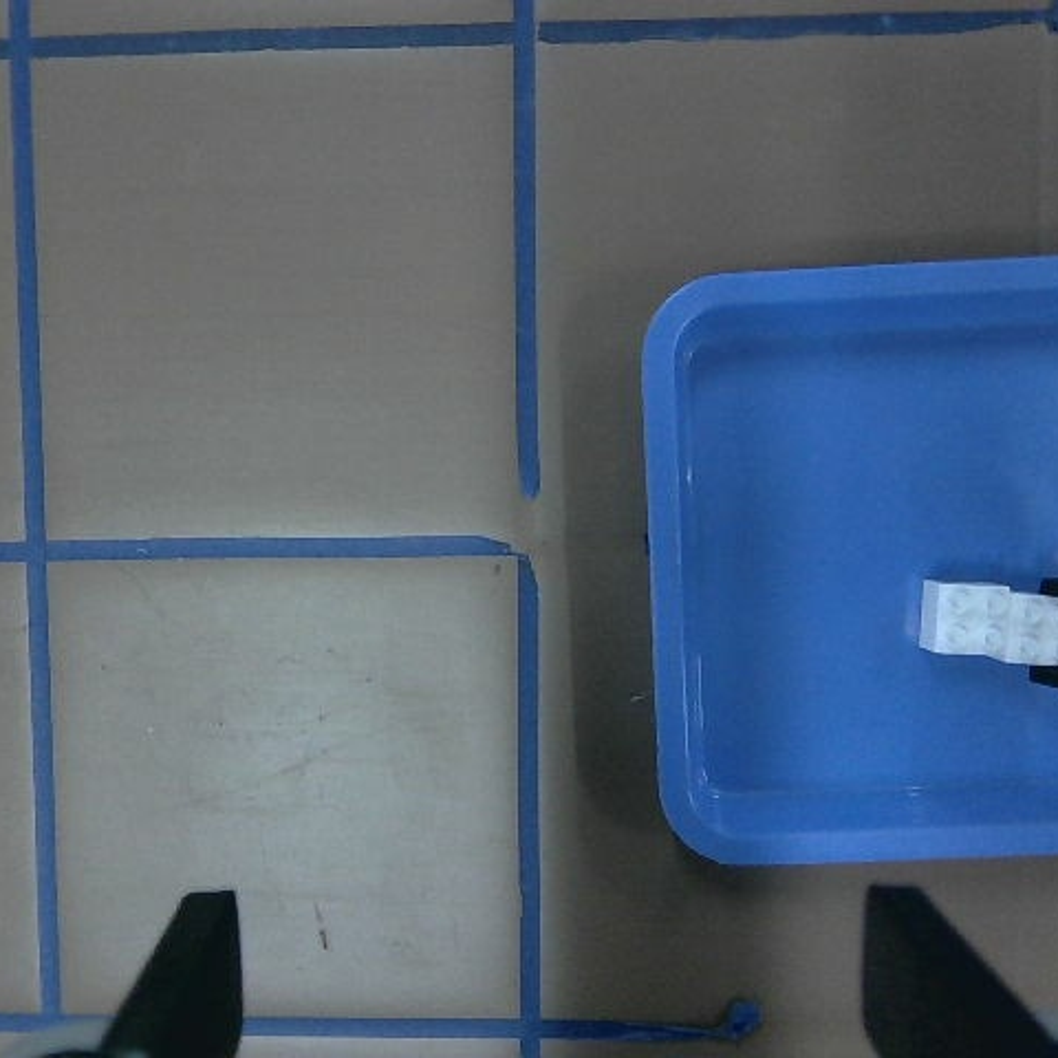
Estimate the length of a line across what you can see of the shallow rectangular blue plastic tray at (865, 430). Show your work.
Real span ≈ 26.4 cm
Opposite edges: (907, 264), (931, 857)
Span in pixels = √((931 - 907)² + (857 - 264)²) = 593 px
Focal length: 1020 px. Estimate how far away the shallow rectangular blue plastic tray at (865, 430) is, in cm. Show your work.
Depth = focal length × real span / span in pixels = 1020 × 26.4 / 593 = 45.4 cm
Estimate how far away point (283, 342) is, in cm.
49.1
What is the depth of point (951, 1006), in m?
0.12
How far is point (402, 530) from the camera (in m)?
0.49
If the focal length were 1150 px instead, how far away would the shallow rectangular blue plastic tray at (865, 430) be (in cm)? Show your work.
Depth = focal length × real span / span in pixels = 1150 × 26.4 / 593 = 51.2 cm
